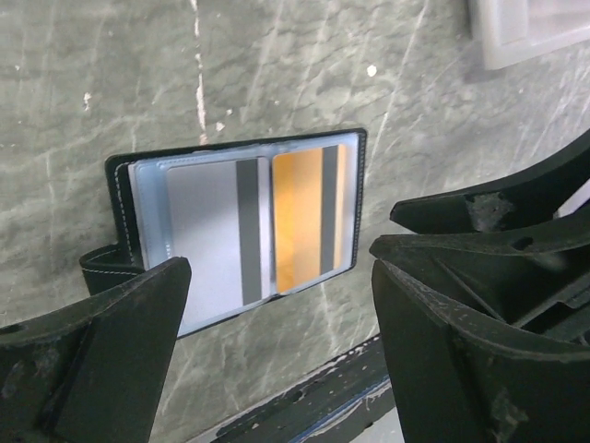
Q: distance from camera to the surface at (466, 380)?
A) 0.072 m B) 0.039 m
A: A) 0.072 m
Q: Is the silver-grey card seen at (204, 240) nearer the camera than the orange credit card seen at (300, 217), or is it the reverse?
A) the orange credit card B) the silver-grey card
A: B) the silver-grey card
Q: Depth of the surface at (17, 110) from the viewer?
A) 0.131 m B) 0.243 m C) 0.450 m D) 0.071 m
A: A) 0.131 m
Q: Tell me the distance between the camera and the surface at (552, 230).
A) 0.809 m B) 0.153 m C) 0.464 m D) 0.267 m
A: B) 0.153 m
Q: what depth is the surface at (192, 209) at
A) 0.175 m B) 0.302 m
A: A) 0.175 m
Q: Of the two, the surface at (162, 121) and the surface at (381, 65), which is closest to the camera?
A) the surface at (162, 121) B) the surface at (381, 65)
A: A) the surface at (162, 121)
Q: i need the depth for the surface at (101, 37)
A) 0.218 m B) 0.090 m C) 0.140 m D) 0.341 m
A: C) 0.140 m
